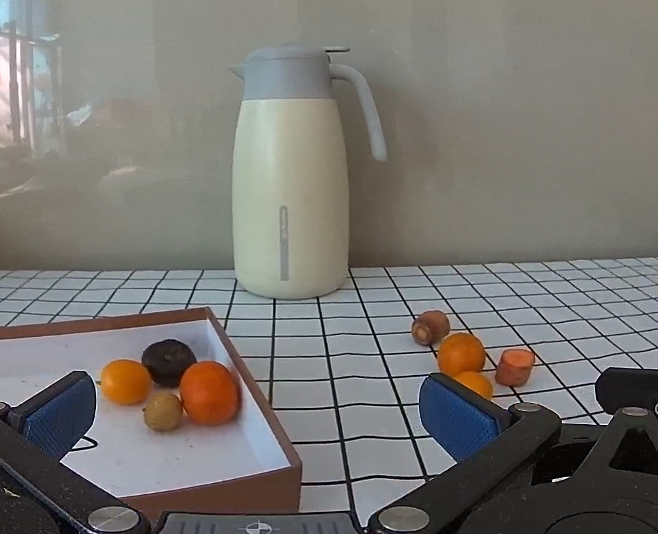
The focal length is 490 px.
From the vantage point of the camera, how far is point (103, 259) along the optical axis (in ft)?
2.15

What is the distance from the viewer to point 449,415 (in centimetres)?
12.4

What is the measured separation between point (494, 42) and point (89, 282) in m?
0.64

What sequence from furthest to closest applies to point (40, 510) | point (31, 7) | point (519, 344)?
point (31, 7)
point (519, 344)
point (40, 510)

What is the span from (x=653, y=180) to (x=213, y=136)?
70.4cm

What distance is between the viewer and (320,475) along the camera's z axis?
0.28m

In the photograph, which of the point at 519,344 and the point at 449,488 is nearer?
the point at 449,488

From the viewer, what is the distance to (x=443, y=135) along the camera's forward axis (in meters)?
0.65

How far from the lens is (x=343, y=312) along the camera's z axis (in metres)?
0.51

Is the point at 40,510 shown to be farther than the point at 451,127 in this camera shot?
No

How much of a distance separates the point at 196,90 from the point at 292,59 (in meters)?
0.18

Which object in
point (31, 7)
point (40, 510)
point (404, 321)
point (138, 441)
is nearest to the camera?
point (40, 510)

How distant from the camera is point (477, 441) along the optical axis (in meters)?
0.11

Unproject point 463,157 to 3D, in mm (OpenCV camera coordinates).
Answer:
(189, -149, 658)

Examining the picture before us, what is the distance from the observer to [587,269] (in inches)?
25.41

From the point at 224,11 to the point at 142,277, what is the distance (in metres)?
0.37

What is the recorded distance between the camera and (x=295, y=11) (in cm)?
58.6

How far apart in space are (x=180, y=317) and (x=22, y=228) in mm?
421

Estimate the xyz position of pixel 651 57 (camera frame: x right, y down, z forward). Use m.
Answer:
(0.543, -0.331, 0.634)

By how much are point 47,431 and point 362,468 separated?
0.22m

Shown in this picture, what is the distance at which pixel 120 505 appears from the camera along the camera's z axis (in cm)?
6.2

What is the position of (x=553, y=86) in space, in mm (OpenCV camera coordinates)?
(336, -257, 638)

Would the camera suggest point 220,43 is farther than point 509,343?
Yes
